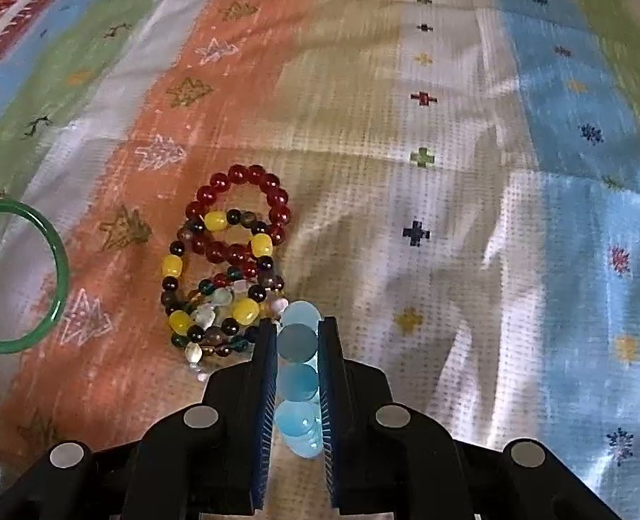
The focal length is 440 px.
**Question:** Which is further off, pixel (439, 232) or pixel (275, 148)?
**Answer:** Pixel (275, 148)

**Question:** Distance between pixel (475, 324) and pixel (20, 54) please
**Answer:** 56.4 centimetres

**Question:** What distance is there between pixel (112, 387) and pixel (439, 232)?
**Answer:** 21.0 centimetres

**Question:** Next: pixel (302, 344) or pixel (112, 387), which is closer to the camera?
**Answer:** Pixel (302, 344)

